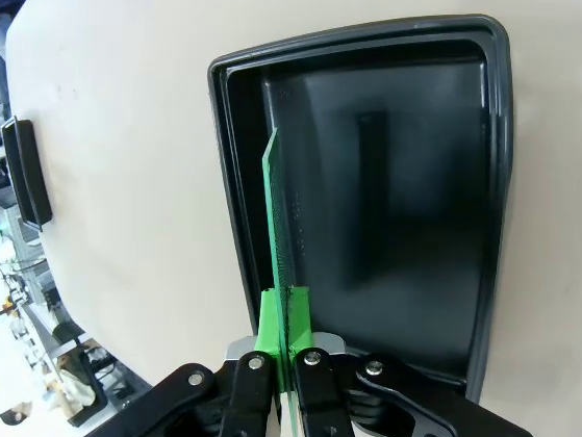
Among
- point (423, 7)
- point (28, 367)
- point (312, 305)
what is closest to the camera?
point (423, 7)

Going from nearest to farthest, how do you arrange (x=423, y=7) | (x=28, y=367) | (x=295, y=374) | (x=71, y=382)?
(x=295, y=374), (x=423, y=7), (x=28, y=367), (x=71, y=382)

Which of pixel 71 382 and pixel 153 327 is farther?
pixel 71 382

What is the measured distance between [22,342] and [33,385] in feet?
0.896

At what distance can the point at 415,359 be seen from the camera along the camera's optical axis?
0.192 metres

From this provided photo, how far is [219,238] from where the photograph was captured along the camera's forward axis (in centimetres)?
26.4

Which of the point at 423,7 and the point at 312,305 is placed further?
the point at 312,305

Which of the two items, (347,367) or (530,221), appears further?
(530,221)

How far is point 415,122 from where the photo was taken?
152 mm

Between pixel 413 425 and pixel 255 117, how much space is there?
160 mm

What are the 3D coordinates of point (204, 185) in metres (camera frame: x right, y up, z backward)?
(-0.060, 0.023, -0.255)

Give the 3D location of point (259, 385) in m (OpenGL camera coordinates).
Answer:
(-0.009, -0.045, -0.095)

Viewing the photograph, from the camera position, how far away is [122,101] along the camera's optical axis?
29.0 centimetres

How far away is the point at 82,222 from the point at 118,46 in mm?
253

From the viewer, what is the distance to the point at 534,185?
0.130 m

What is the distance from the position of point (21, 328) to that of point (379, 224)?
2.509 meters

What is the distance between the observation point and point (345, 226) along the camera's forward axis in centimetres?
19.3

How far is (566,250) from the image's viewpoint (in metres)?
0.128

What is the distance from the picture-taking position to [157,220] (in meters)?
0.309

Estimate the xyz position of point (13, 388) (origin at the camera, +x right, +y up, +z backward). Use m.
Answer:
(-1.712, -1.034, -1.679)

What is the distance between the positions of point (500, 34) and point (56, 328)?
2757 mm

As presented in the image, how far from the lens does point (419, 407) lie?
82 millimetres

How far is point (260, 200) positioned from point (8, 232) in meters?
2.195
